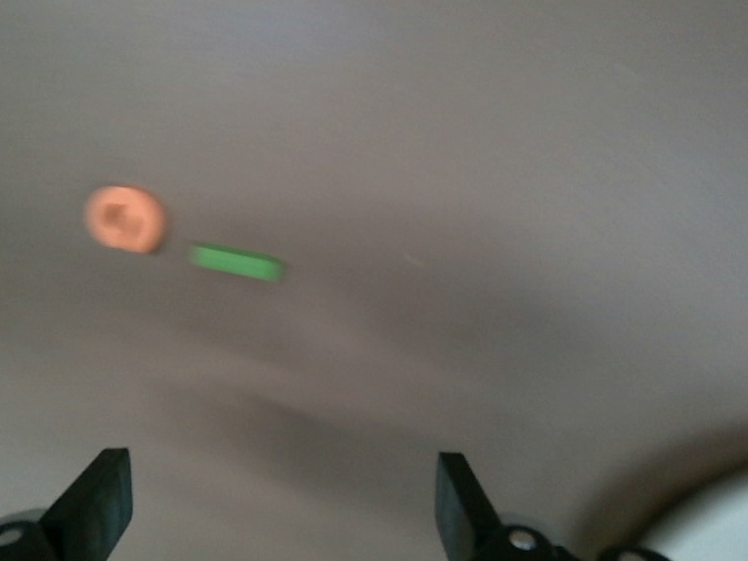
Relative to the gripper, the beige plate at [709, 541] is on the right.
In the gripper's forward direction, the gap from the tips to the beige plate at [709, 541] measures 0.06 m.
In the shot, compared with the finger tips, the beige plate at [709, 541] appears lower.
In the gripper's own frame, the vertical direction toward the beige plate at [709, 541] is down.
